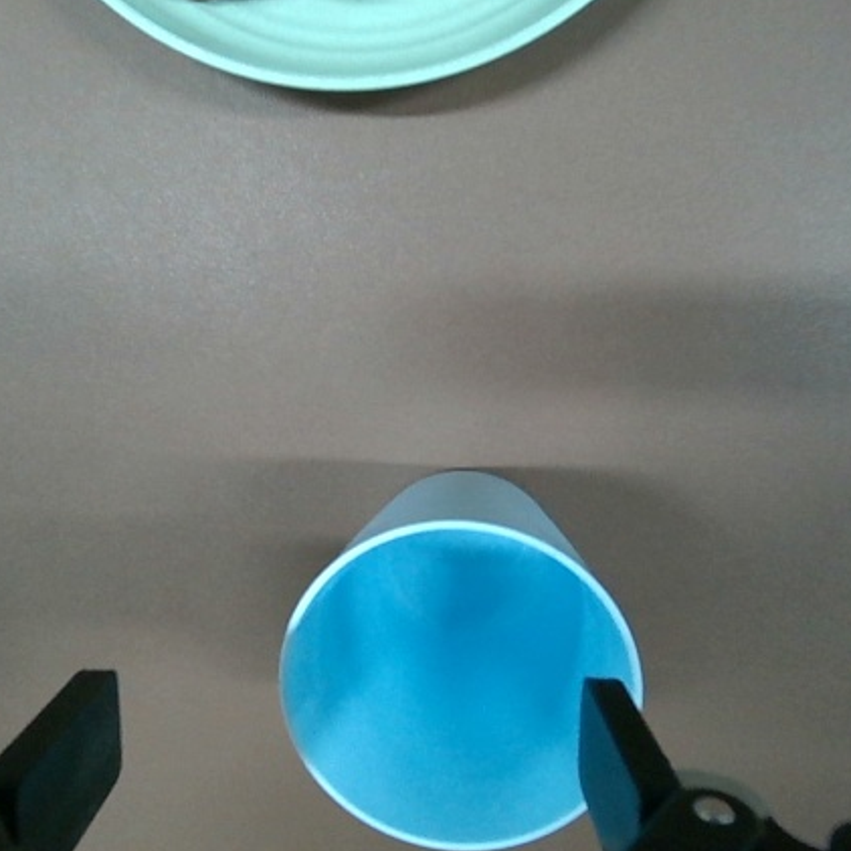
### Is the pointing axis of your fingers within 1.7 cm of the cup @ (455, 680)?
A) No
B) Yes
A

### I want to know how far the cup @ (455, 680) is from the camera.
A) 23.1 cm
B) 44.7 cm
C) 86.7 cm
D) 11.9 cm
A

